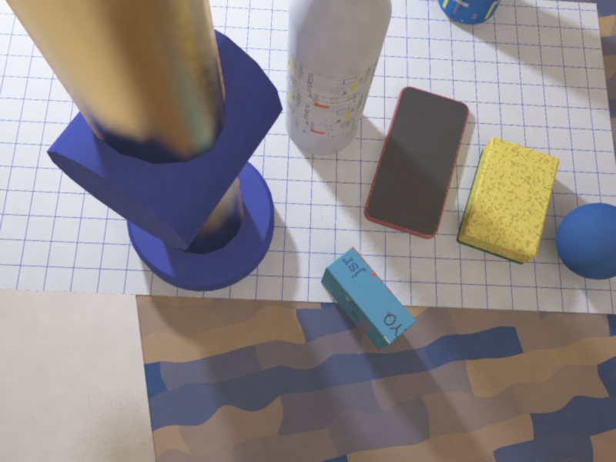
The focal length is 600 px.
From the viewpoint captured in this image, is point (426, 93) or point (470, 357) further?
point (426, 93)

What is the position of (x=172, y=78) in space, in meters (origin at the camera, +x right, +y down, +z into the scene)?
(-0.060, -0.068, 0.266)

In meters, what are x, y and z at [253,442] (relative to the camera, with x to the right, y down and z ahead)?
(-0.048, 0.186, 0.529)

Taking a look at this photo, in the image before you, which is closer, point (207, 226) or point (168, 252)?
point (207, 226)

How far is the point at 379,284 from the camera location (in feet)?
1.668

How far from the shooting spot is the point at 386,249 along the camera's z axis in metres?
0.584

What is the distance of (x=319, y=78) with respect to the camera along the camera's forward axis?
1.538 ft

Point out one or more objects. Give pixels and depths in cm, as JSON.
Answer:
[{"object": "phone", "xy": [416, 162], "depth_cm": 60.2}, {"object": "box", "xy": [366, 299], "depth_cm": 50.4}, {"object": "sponge", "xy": [508, 201], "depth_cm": 57.0}]

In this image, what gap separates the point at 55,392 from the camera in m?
1.240

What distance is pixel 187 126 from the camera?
1.022 ft

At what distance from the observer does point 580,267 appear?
0.544 meters

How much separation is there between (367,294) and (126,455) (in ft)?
2.997

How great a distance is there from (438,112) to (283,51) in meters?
0.176

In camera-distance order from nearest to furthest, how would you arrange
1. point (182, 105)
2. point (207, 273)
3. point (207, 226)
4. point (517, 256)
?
point (182, 105), point (207, 226), point (207, 273), point (517, 256)

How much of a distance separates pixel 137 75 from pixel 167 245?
30.2 cm

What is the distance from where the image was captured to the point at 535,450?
540 mm

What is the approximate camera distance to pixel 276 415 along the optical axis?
1.760ft

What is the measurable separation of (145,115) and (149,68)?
39 mm
